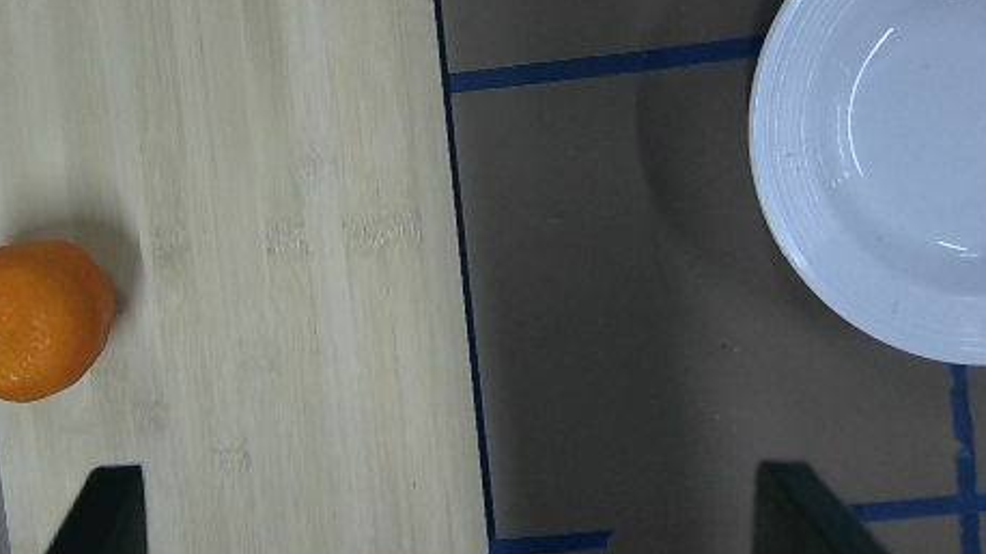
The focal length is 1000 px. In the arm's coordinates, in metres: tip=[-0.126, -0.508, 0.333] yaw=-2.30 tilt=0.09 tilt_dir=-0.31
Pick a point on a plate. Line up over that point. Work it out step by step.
Plate: at (900, 78)
Where the gripper would land: (419, 225)
Error right in the image ≈ 0.230 m
Error up in the image ≈ 0.068 m
Image right, in the arm's axes = (cos(yaw), sin(yaw)) = (cos(-2.30), sin(-2.30)) = (-0.666, -0.746)
Image up, in the arm's axes = (-sin(yaw), cos(yaw)) = (0.746, -0.666)
Move = error right × image right + error up × image up = 0.230 × (-0.666, -0.746) + 0.068 × (0.746, -0.666) = (-0.102, -0.217) m
New position = tip + move = (-0.126, -0.508) + (-0.102, -0.217) = (-0.228, -0.725) m
Distance to move = √((-0.102)² + (-0.217)²) = 0.240 m
Already lined up (within 0.02 m)? 0.240 ≥ 0.02, so no
